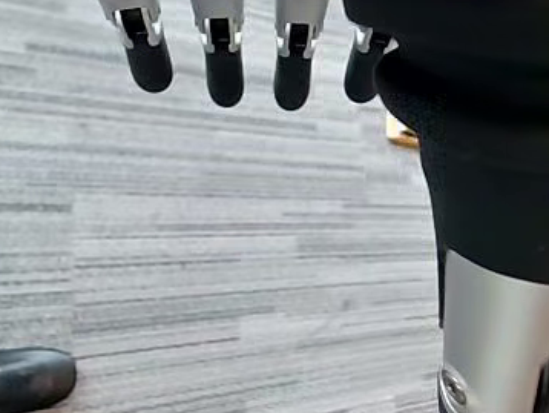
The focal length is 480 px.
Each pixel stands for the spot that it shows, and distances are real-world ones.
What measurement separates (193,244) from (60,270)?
16.8 cm

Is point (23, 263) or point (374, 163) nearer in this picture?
point (23, 263)

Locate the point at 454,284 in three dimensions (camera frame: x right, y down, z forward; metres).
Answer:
(0.026, 0.011, 0.071)

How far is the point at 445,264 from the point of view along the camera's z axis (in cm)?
7.1

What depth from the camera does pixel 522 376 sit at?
0.216 feet

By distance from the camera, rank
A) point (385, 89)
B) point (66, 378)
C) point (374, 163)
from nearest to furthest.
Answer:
point (385, 89), point (66, 378), point (374, 163)

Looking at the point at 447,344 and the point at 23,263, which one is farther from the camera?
the point at 23,263

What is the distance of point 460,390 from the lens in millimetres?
75

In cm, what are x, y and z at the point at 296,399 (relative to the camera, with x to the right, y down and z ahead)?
(3.1, 26.9, 67.7)

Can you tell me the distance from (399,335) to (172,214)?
1.358 ft

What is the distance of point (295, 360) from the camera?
27.01 inches

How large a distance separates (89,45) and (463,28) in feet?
2.201

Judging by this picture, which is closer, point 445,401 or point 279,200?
point 445,401

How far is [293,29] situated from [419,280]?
2.364 ft

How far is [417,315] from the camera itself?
0.804 metres

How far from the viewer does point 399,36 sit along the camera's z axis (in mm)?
58

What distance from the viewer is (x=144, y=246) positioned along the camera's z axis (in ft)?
2.021

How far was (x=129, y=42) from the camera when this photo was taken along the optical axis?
0.168 m

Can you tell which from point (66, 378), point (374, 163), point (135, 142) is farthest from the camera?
point (374, 163)

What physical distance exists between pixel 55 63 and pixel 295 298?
0.456 m

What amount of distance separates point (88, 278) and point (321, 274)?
0.335 metres

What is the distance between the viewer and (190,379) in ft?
2.016

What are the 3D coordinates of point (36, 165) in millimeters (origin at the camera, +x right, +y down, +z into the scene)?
(-290, -51, 574)
